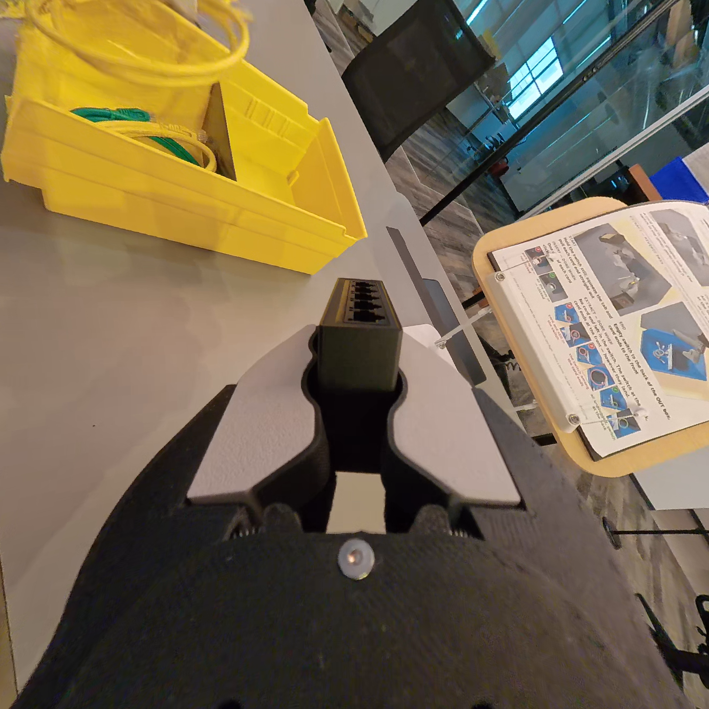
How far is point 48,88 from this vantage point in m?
0.26

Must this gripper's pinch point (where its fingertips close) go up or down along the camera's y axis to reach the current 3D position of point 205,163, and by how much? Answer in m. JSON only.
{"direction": "up", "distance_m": 0.218}

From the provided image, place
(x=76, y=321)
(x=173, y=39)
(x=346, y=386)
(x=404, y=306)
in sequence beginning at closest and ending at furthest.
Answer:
1. (x=346, y=386)
2. (x=76, y=321)
3. (x=173, y=39)
4. (x=404, y=306)

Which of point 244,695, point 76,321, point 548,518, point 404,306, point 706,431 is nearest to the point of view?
point 244,695

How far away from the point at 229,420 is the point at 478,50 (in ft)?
4.54

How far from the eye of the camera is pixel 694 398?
13.72 inches

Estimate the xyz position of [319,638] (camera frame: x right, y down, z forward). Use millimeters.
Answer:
(-5, 39, 41)

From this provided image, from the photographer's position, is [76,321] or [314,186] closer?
[76,321]

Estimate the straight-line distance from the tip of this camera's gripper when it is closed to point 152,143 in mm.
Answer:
378

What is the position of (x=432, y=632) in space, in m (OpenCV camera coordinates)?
(0.011, 0.039, 0.042)

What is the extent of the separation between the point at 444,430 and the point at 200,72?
0.923ft

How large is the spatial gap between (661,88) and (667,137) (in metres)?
0.62

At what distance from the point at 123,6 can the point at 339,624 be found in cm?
47.8

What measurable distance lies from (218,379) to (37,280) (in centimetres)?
14.7

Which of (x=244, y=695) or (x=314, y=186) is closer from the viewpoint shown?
(x=244, y=695)

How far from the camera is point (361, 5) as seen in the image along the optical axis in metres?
3.93

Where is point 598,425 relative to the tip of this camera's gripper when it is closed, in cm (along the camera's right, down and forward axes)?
(28.3, 9.3, 20.2)

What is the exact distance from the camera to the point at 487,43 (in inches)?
180.18

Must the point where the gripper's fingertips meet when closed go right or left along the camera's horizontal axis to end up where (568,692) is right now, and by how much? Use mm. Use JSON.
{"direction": "right", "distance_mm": 26}

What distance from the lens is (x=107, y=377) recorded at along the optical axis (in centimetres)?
22.6

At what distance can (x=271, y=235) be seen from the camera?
1.072 feet

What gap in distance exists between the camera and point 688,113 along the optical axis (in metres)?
3.29

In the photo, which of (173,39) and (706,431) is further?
(706,431)

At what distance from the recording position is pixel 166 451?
2.78 inches

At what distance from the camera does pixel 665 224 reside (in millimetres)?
414

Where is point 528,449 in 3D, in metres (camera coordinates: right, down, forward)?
(0.043, 0.023, 0.073)

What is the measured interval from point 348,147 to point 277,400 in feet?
2.60
